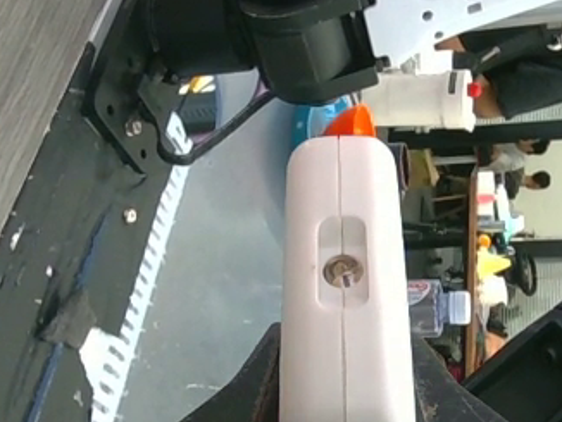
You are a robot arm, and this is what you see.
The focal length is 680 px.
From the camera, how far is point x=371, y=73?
42cm
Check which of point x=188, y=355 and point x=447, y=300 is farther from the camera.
point x=447, y=300
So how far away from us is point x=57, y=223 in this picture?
38cm
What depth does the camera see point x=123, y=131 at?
43cm
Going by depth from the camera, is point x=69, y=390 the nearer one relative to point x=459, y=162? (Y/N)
Y
